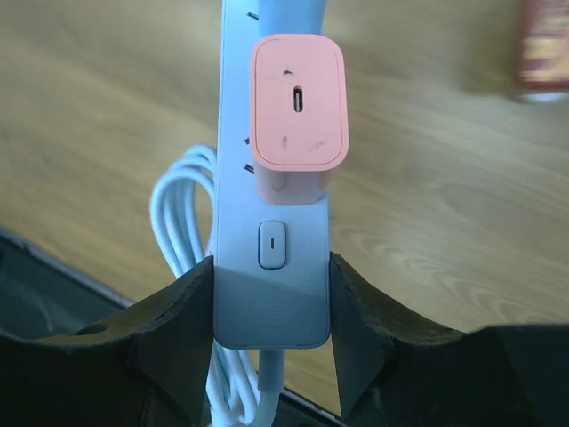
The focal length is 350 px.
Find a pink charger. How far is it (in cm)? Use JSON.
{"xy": [299, 108], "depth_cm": 10.3}
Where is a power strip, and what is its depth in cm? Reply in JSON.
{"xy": [265, 309], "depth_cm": 12.4}
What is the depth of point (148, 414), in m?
0.072
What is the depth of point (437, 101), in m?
0.268
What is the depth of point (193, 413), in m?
0.101
